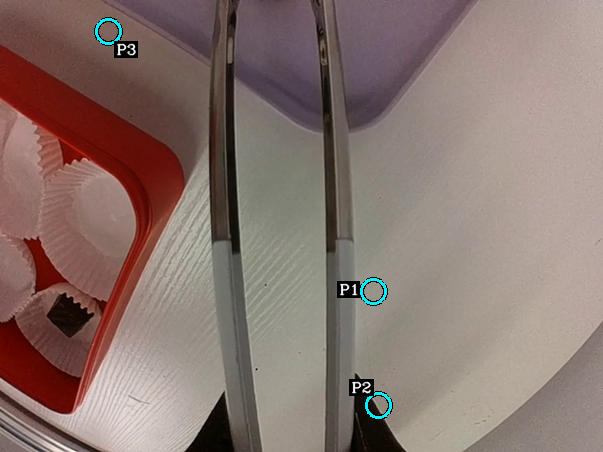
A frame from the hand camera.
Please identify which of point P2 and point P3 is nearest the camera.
Point P3.
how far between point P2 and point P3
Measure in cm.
33.2 cm.
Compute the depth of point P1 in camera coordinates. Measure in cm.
19.9 cm.
